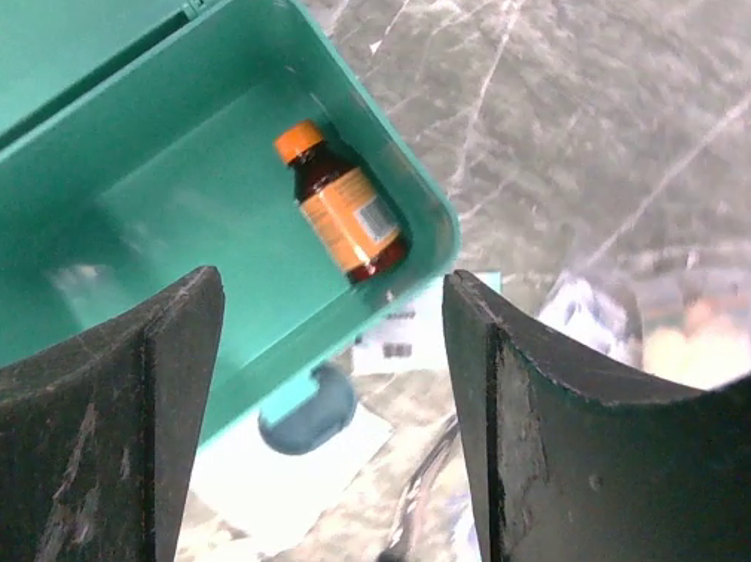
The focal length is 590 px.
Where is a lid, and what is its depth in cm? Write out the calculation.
Position in the image: (302, 137)
Endpoints: (279, 152), (317, 127)
Size in pixels = sqrt((317 - 279)**2 + (152 - 127)**2) = 45 px
Actual size ~ 2.7 cm
Distance from the camera = focal length * actual size / size in pixels = 590 * 2.7 / 45 = 35.4 cm
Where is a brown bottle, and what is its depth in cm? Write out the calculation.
Position in the image: (354, 223)
Endpoints: (291, 128), (385, 269)
Size in pixels = sqrt((385 - 291)**2 + (269 - 128)**2) = 169 px
Actual size ~ 9.9 cm
Distance from the camera = focal length * actual size / size in pixels = 590 * 9.9 / 169 = 34.6 cm
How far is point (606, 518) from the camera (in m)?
0.062
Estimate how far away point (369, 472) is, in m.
0.376
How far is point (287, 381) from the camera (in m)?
0.254
